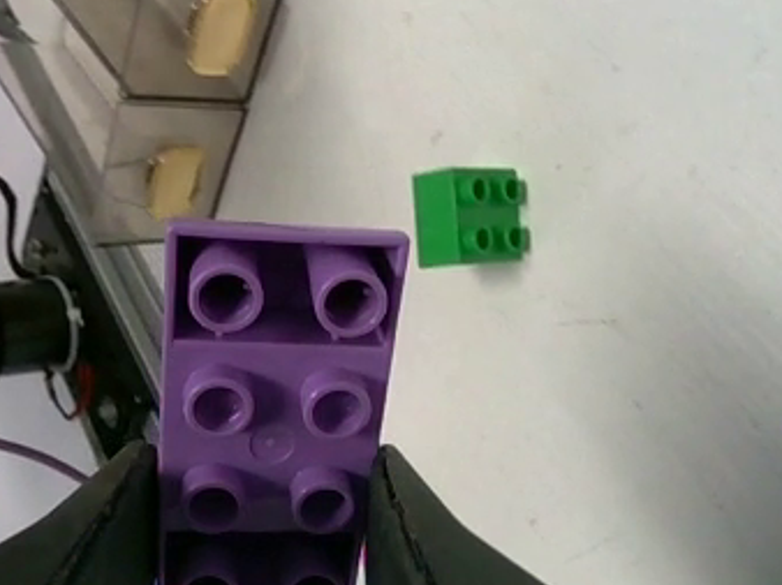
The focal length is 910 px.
To get the green brick at 466,206 sliding away from the purple lego at 281,315, which side of it do I hit, right or left, camera view?
A) right
B) left
Answer: B
Is `depth(the green brick at 466,206) - depth(the purple lego at 281,315)` negative or positive?
A) positive
B) negative
Answer: A
To put a marker next to the green brick at 466,206 on the side nearest the purple lego at 281,315, should it go on the right or left of the green brick at 466,206 in the photo?
A) right
B) left
Answer: B
